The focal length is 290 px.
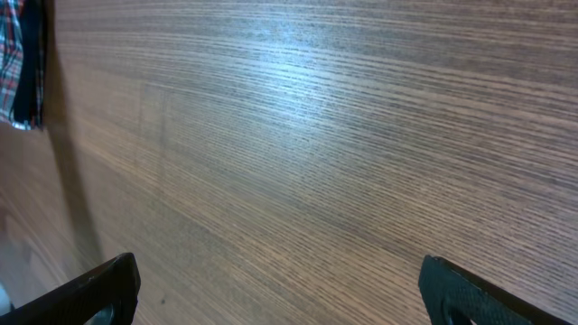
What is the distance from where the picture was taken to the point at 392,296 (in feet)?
0.54

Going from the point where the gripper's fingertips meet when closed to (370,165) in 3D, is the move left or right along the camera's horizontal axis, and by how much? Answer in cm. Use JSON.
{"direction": "right", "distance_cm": 4.8}

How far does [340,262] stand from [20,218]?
0.60 meters

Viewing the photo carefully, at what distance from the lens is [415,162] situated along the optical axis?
15.2cm

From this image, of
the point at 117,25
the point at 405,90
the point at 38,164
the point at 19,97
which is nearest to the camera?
the point at 405,90

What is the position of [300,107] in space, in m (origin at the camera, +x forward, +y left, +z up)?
(0.187, -0.009, 0.034)

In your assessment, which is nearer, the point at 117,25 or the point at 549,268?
the point at 549,268

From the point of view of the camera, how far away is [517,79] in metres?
0.13

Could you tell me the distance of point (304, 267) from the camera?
0.639 feet

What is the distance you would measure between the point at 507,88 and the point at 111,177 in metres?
0.35

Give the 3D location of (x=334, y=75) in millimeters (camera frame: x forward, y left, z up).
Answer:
(172, -29, 51)

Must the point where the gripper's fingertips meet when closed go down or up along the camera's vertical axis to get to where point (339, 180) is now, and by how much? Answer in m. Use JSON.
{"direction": "up", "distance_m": 0.024}

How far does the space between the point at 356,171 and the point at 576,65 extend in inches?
4.04

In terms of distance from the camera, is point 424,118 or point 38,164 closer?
point 424,118

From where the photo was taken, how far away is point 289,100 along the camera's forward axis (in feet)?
0.62

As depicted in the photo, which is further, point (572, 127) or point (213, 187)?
point (213, 187)

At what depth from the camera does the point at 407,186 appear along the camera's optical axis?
15.5 cm

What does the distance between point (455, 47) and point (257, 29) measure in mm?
123

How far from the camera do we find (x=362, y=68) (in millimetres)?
163

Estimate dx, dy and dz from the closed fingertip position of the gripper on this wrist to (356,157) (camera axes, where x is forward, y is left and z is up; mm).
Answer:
(75, -41, 37)

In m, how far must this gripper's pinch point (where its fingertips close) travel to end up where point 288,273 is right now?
0.12

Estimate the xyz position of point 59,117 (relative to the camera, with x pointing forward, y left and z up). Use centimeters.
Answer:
(38.6, 30.2, 5.9)

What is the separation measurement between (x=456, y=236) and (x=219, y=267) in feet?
0.58

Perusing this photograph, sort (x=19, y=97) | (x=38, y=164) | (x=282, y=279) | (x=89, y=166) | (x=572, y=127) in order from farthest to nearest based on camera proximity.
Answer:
(x=38, y=164) > (x=19, y=97) > (x=89, y=166) > (x=282, y=279) > (x=572, y=127)

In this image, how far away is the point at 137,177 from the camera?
0.968 ft

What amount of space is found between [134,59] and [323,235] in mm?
245

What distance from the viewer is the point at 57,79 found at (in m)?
0.38
